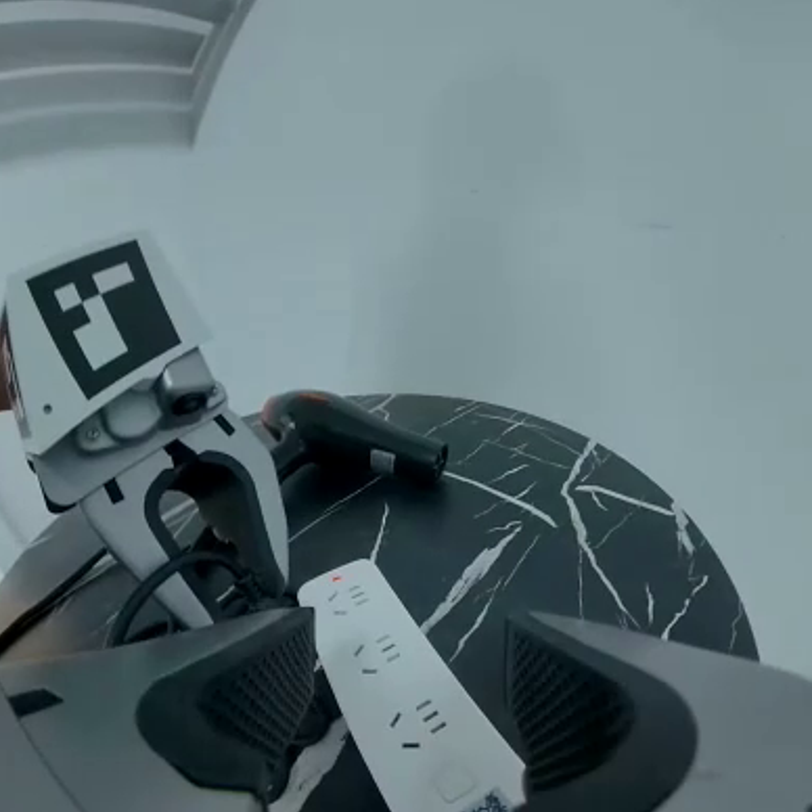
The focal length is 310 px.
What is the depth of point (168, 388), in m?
0.126
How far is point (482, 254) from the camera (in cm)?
46.9
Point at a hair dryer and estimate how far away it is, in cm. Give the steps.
Location: (317, 427)
Opposite edges: (274, 435), (429, 438)
Span in the image = sqrt((429 - 274)**2 + (438 - 435)**2) = 155 px
True span ~ 17.1 cm
Distance from the camera = focal length * true span / span in the image = 310 * 17.1 / 155 = 34.2 cm
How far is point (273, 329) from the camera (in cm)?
77.6
